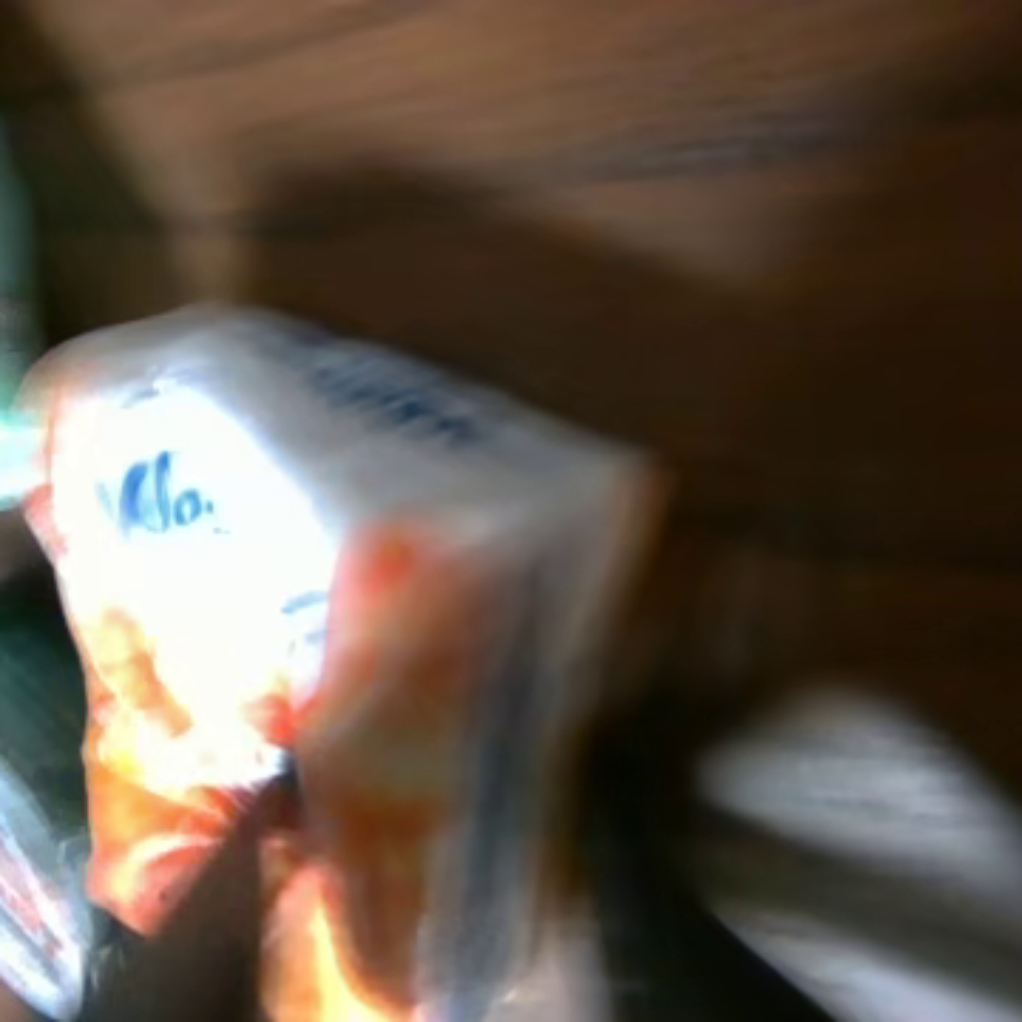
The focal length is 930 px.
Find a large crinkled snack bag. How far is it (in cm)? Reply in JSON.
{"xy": [344, 537], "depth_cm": 6.9}
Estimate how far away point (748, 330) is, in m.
0.07
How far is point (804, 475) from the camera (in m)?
0.07
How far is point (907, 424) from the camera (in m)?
0.06
